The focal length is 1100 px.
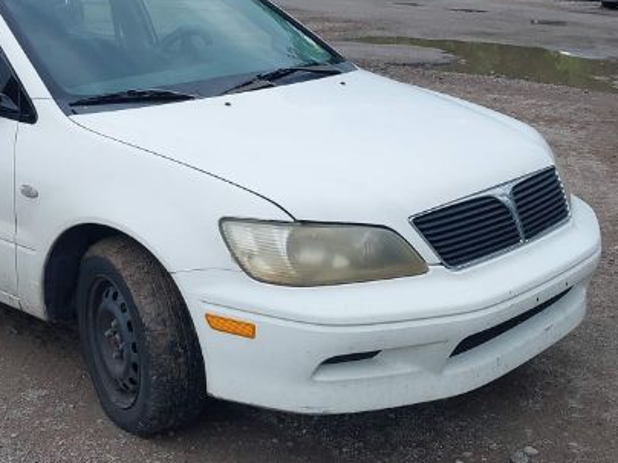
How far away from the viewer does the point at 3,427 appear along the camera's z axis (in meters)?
3.85

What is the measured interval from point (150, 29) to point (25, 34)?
580 mm

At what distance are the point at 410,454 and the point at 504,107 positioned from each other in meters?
7.01

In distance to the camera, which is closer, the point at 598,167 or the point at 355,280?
the point at 355,280

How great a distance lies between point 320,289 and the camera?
3327 millimetres

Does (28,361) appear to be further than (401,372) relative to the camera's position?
Yes

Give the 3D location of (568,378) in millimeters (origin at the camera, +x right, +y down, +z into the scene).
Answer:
(989, 558, 4370)

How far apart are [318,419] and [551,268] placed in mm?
975

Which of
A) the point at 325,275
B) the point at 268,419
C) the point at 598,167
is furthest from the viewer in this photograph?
the point at 598,167

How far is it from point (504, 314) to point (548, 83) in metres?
8.84

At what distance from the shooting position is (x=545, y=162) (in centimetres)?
409

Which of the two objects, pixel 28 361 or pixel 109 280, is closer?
pixel 109 280

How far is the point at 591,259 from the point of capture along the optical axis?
4032mm

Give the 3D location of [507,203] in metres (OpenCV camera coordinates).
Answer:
(0.66, -0.10, 3.75)

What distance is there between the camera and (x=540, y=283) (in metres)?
3.68

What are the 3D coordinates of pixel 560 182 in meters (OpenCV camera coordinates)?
(0.94, -0.19, 4.20)

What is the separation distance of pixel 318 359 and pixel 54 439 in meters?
1.07

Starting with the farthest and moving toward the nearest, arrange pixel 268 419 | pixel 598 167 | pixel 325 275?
pixel 598 167, pixel 268 419, pixel 325 275

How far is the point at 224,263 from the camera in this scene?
132 inches

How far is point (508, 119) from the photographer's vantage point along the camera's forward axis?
4.59 meters

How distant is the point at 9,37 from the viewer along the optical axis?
158 inches

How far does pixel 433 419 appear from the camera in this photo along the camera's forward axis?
4.00 m

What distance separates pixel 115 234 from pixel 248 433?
0.83 m
